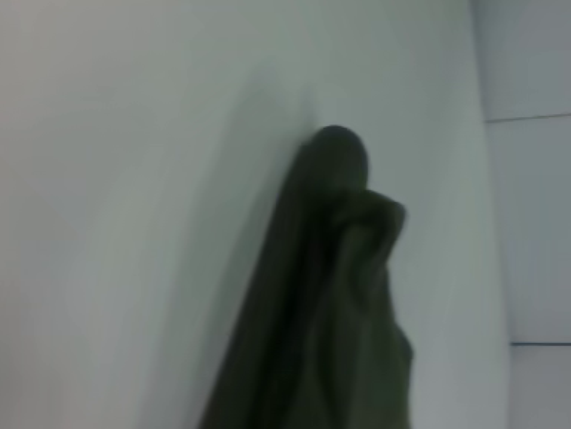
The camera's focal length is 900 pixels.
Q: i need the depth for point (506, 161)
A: about 1105mm
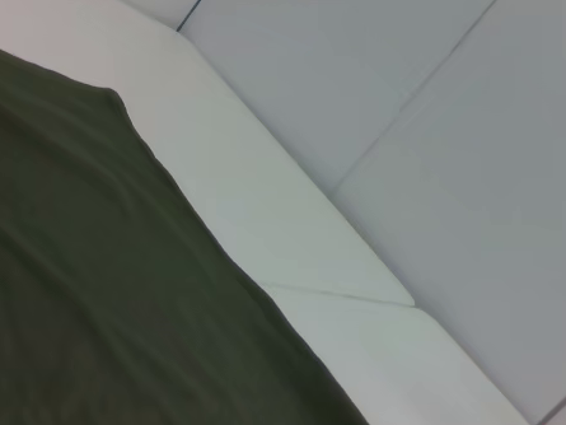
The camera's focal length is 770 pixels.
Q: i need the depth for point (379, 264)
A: about 924mm
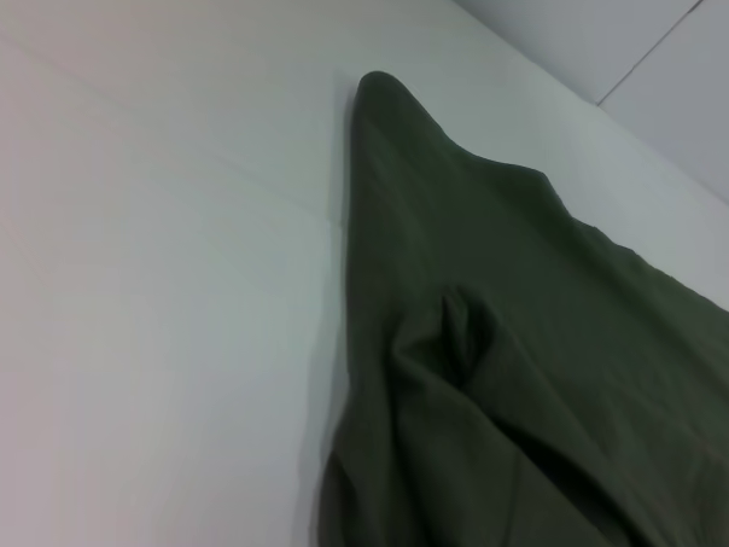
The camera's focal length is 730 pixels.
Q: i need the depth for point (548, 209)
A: about 537mm
